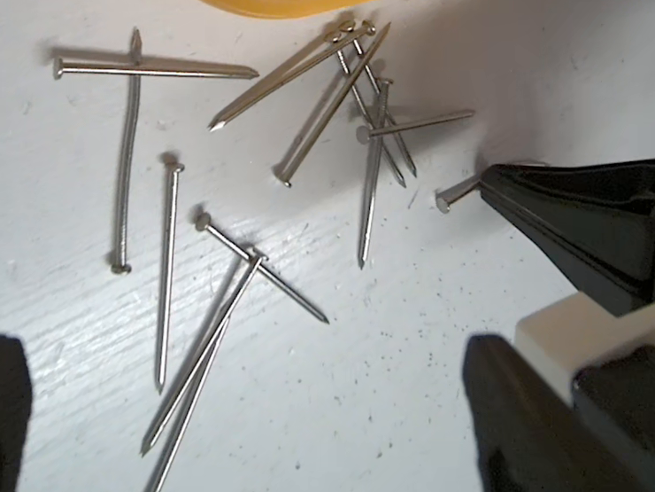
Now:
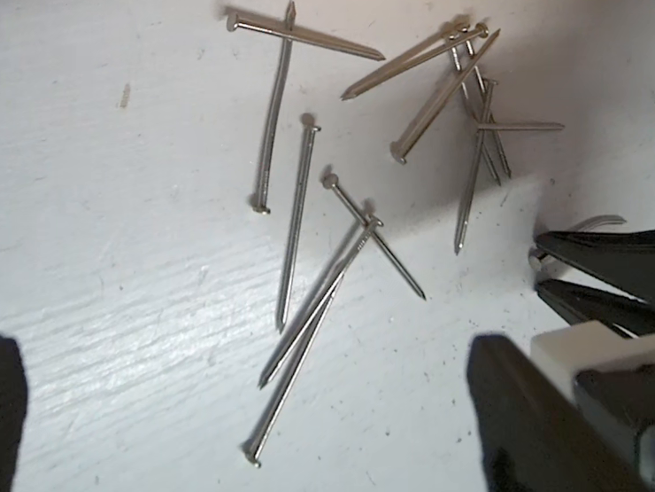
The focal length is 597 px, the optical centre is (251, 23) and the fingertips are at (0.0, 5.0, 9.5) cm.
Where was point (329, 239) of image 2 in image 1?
[209, 282]
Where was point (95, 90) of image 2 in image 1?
out of view
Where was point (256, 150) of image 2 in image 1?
[108, 203]
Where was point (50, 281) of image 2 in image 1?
out of view
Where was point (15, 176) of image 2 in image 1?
out of view
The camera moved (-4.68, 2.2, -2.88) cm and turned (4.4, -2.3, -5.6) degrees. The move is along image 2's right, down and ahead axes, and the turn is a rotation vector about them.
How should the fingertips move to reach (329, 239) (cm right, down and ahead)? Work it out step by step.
In image 1: (209, 282)
Lens distortion: small
With the camera's turn undone = (209, 282) rotated by (-4.4, 2.3, 5.6) degrees = (204, 333)
Disparity in x = 204 − 329 = -125 px
Pixels from centre = 204 − 251 = -47 px
Depth = (focal length × move right − pixels from centre × move ahead) ÷ disparity = (597 × (-4.68) − (-47) × (-2.88)) ÷ (-125) = (-2793.96 − 135.36) ÷ (-125) = -2929.32 ÷ (-125) = 23.4 cm
Right of the camera ≈ 3.1 cm
Down from the camera ≈ 7.9 cm
Offset = (right, down, depth) − fingertips = (3.1, 7.9, 23.4) − (0.0, 5.0, 9.5) = (3.1, 2.9, 13.9) cm
Would closing now pinch that exact spot? no
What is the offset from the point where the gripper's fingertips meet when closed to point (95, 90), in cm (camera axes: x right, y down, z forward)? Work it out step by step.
In image 1: out of view, so can't triangulate
Depth by eye ≈ 19.8 cm
Right of the camera = (x − centre x) × depth ÷ focal length = (95 − 251) × 19.8 ÷ 597 = -5.2 cm
Down from the camera = (y − centre y) × depth ÷ focal length = (90 − 23) × 19.8 ÷ 597 = 2.2 cm
Offset = (right, down, depth) − fingertips = (-5.2, 2.2, 19.8) − (0.0, 5.0, 9.5) = (-5.2, -2.8, 10.3) cm
Would closing now pinch that exact spot? no
